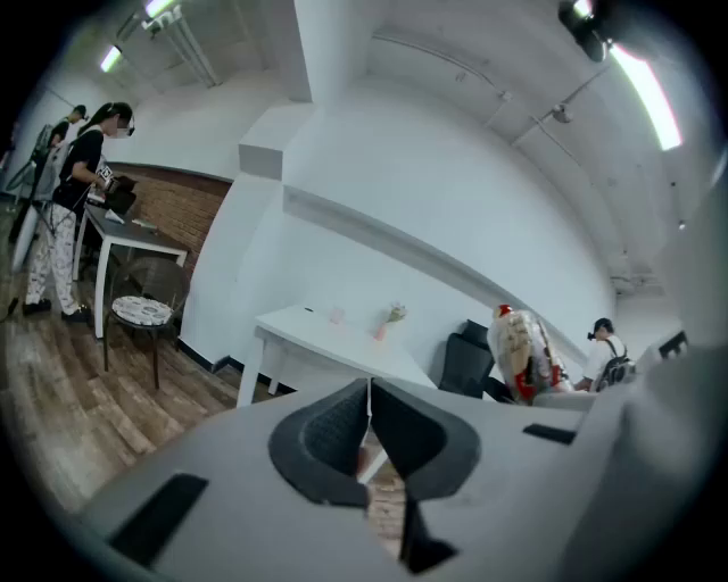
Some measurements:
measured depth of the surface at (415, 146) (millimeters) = 1064
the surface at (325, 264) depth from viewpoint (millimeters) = 1205
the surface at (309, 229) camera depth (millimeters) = 1193
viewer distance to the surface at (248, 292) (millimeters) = 1151
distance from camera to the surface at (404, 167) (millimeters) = 1063
